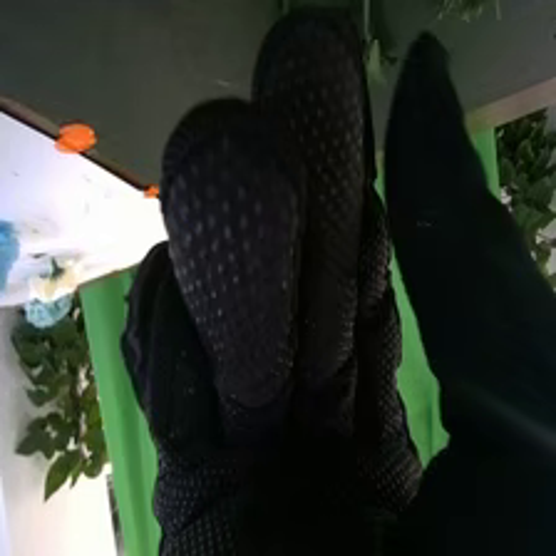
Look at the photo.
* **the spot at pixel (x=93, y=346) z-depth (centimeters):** 136
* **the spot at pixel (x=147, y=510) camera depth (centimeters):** 140
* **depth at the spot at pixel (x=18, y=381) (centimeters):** 241
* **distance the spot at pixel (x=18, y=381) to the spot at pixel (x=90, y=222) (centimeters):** 308
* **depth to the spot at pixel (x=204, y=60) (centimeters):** 12
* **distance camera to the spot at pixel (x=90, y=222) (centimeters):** 24
